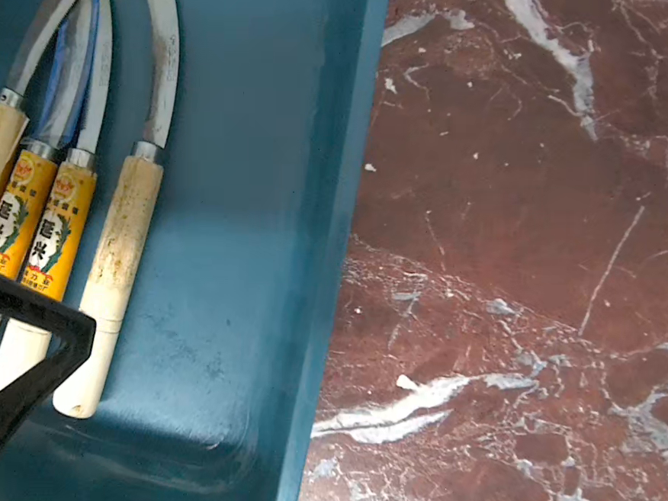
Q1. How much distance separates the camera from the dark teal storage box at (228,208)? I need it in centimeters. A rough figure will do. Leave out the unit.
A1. 27

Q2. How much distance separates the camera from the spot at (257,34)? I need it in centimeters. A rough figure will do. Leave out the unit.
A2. 27

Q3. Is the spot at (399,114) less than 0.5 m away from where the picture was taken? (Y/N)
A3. Y

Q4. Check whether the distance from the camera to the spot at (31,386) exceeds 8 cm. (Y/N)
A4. Y

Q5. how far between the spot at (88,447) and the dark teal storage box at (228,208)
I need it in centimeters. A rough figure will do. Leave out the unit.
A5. 14

